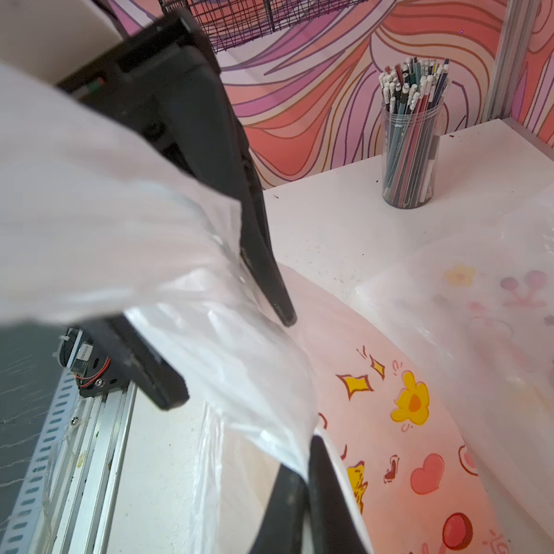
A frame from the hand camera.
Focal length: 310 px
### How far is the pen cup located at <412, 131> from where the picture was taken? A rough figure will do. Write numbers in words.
seventeen inches

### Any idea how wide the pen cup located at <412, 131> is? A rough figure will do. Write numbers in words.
three inches

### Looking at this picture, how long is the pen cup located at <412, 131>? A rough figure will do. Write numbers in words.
six inches

